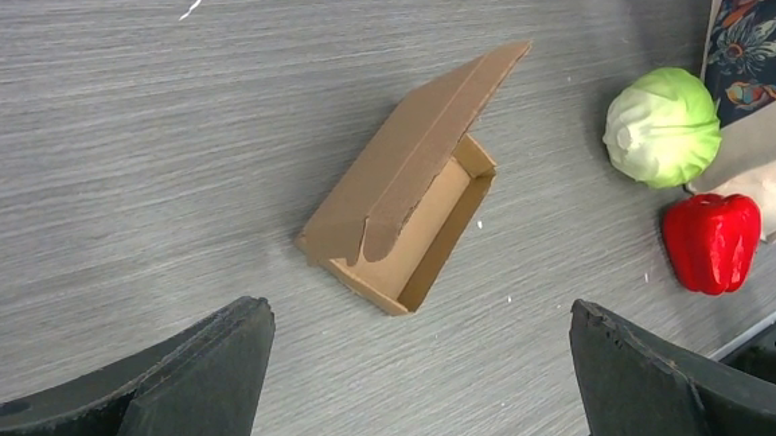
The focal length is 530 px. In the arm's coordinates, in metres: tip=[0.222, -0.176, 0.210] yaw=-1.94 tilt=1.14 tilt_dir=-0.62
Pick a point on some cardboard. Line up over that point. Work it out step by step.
Cardboard: at (390, 224)
Where the gripper would land: (269, 330)
Offset right in the image ≈ 0.023 m
Offset up in the image ≈ 0.043 m
Image right, in the arm's axes = (cos(yaw), sin(yaw)) = (cos(-1.94), sin(-1.94)) = (-0.361, -0.933)
Image up, in the arm's axes = (-sin(yaw), cos(yaw)) = (0.933, -0.361)
Move = offset right · image right + offset up · image up = 0.023 · (-0.361, -0.933) + 0.043 · (0.933, -0.361) = (0.032, -0.037) m
Goal = tip + move = (0.222, -0.176) + (0.032, -0.037) = (0.254, -0.213) m
Distance to move = √(0.032² + (-0.037)²) = 0.049 m
Already lined up (within 0.02 m)? 0.049 ≥ 0.02, so no
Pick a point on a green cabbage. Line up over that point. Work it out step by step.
Green cabbage: at (662, 139)
Where the gripper would land: (269, 330)
Offset right in the image ≈ 0.282 m
Offset up in the image ≈ 0.152 m
Image right, in the arm's axes = (cos(yaw), sin(yaw)) = (cos(-1.94), sin(-1.94)) = (-0.361, -0.933)
Image up, in the arm's axes = (-sin(yaw), cos(yaw)) = (0.933, -0.361)
Move = offset right · image right + offset up · image up = 0.282 · (-0.361, -0.933) + 0.152 · (0.933, -0.361) = (0.040, -0.318) m
Goal = tip + move = (0.222, -0.176) + (0.040, -0.318) = (0.262, -0.494) m
Distance to move = √(0.040² + (-0.318)²) = 0.321 m
Already lined up (within 0.02 m)? 0.321 ≥ 0.02, so no
